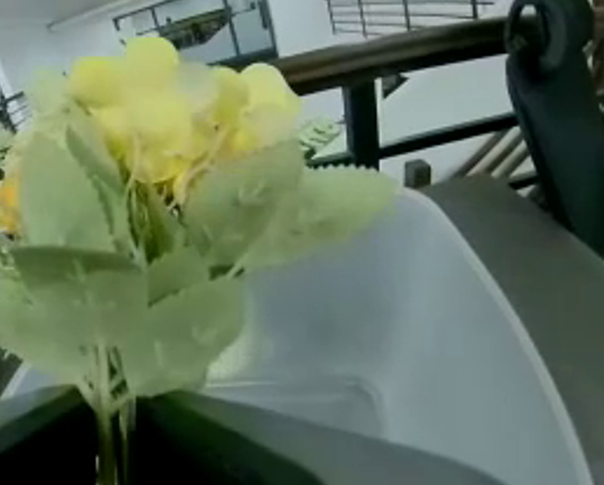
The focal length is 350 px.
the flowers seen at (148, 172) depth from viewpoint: 9.1 cm
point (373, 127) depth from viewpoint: 74.1 cm
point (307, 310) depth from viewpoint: 34.8 cm
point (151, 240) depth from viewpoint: 9.0 cm
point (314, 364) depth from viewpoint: 37.4 cm
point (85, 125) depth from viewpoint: 8.3 cm
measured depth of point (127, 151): 8.8 cm
